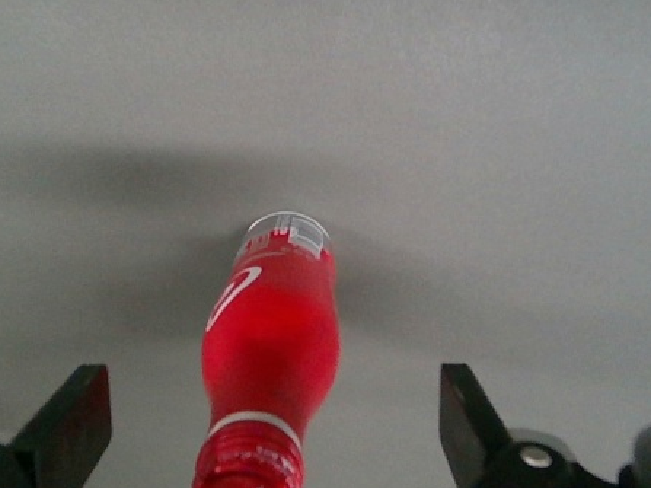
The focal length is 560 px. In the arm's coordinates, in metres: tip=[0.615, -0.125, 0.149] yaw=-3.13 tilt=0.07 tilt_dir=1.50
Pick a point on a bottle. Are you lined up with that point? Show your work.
Bottle: pixel (270, 372)
Going straight down, the gripper lands at: (272, 341)
Error right in the image ≈ 0.000 m
Error up in the image ≈ -0.005 m
Image right, in the arm's axes = (cos(yaw), sin(yaw)) = (cos(-3.13), sin(-3.13)) = (-1.000, -0.012)
Image up, in the arm's axes = (-sin(yaw), cos(yaw)) = (0.012, -1.000)
Move = error right · image right + error up · image up = 0.000 · (-1.000, -0.012) + (-0.005) · (0.012, -1.000) = (0.000, 0.005) m
Goal = tip + move = (0.615, -0.125) + (0.000, 0.005) = (0.615, -0.120) m
Length of the move = √(0.000² + 0.005²) = 0.005 m
Lined up (within 0.02 m)? 0.005 < 0.02, so yes
